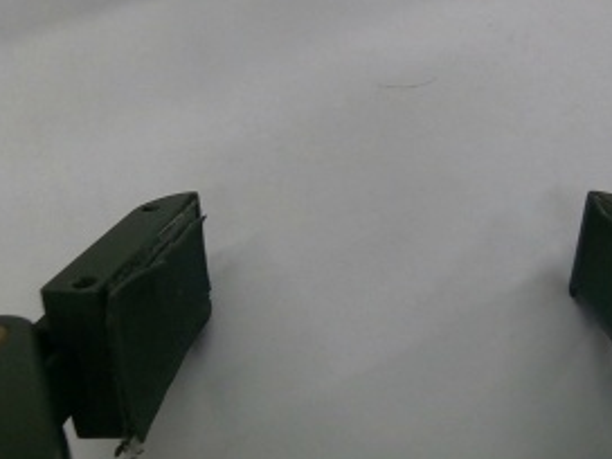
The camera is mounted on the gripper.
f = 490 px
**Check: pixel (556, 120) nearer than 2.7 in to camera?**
no

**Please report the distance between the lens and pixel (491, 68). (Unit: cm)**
approx. 13.0 cm

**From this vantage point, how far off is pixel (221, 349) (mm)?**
approx. 106 mm

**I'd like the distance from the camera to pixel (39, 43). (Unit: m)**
approx. 0.152 m

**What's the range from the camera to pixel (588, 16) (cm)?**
approx. 13.5 cm

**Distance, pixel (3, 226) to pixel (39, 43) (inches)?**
approx. 2.4 in

